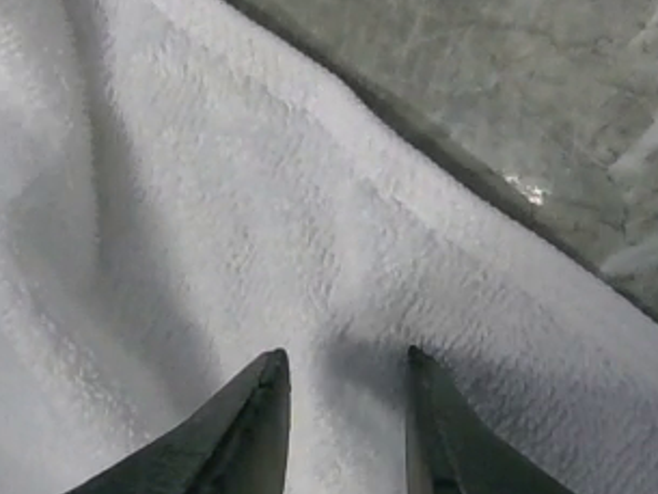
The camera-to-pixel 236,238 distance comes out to 165 millimetres.
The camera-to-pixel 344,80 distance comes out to 143 millimetres.
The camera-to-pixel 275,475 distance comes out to 128 millimetres.
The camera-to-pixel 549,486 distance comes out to 87 millimetres.
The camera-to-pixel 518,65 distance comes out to 124 millimetres.
